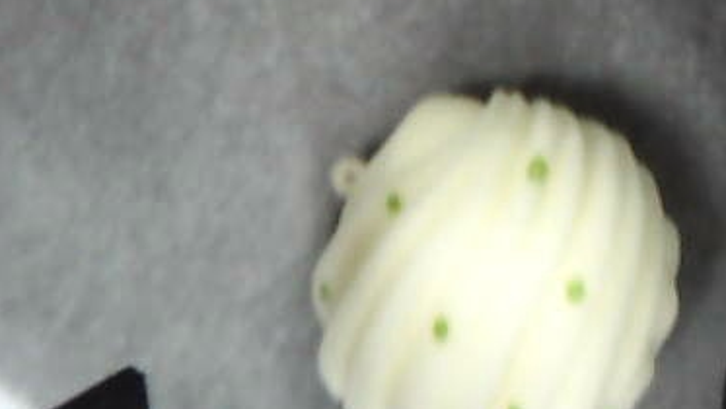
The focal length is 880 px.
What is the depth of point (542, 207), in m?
0.121
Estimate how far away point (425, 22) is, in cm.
14.3
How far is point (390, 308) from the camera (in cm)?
12.5
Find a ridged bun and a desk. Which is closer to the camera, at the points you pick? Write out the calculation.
Ridged bun: pixel (499, 285), depth ≈ 12.1 cm
Desk: pixel (88, 14), depth ≈ 15.1 cm
Comparison: 12.1 < 15.1
Closer to the camera: ridged bun
